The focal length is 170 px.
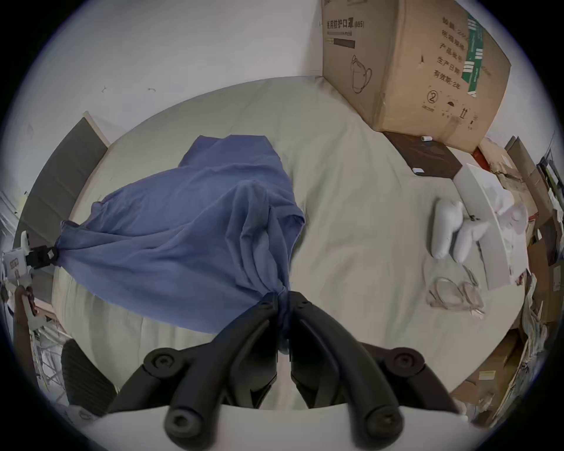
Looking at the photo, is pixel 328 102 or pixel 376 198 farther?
pixel 328 102

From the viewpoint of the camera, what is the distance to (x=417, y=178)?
0.258 meters

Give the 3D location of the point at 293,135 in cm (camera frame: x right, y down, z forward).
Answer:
(2.4, -19.9, 33.2)

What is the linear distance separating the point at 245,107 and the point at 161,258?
0.487 m

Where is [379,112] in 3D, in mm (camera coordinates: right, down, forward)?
(238, -278, 302)

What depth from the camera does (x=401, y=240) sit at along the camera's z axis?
0.206m

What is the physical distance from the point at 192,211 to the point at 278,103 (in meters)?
0.422

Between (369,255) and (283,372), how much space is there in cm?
18.4

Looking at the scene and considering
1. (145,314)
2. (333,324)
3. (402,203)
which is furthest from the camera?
(402,203)

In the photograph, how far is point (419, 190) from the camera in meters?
0.244

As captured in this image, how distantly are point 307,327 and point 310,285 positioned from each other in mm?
129

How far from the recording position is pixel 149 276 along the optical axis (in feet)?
0.674

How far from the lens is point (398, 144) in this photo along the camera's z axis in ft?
1.013

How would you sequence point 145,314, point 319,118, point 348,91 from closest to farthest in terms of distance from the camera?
point 145,314
point 319,118
point 348,91

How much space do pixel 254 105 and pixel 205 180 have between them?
1.166ft

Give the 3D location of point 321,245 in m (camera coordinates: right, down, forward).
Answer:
(0.052, 0.026, 0.215)

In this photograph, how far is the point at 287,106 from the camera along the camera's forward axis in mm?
415

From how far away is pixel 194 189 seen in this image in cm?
26.7

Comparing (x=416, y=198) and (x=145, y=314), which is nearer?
(x=145, y=314)

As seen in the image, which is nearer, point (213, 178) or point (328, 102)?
point (213, 178)

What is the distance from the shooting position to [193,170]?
0.290 metres

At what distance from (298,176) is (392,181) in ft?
0.572

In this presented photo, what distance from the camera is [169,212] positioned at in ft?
0.837
